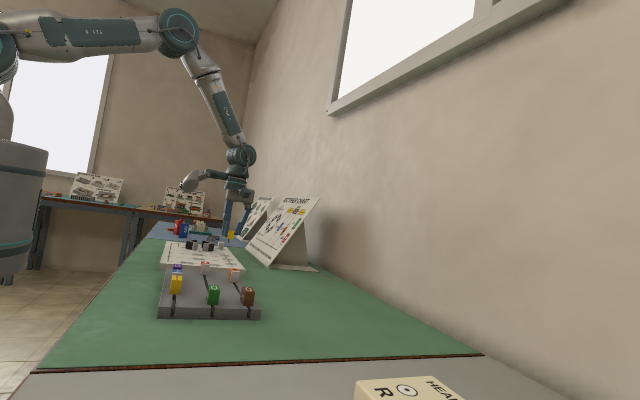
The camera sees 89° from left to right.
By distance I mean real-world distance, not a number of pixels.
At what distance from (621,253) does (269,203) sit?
1543 mm

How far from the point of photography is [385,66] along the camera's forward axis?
43.32 inches

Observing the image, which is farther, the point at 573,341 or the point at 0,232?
the point at 0,232

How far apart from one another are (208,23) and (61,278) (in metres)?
3.13

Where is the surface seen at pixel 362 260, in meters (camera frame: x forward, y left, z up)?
(1.055, -0.138, -0.196)

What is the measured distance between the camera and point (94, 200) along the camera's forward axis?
314.2 centimetres

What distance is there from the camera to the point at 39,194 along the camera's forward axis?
69.6cm

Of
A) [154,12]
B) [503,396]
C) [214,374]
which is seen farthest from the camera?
[154,12]

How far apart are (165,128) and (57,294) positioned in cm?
199.4

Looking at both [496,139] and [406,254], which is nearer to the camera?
[496,139]

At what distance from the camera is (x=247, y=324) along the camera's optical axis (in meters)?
0.55

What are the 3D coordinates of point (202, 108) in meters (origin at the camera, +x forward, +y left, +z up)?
(3.956, 1.430, 1.114)

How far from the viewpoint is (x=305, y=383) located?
0.39m

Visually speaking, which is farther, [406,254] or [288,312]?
[406,254]

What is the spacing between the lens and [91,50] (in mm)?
753

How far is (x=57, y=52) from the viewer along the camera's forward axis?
2.304 ft

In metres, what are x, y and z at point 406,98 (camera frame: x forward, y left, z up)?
(0.977, -0.260, 0.305)

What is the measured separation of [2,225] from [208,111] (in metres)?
3.65

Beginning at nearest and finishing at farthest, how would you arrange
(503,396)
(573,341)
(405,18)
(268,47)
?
(503,396) → (573,341) → (405,18) → (268,47)

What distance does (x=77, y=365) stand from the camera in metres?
0.35

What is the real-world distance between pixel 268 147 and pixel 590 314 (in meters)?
2.33

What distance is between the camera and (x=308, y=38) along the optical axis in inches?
80.33

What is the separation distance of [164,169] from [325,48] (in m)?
2.82
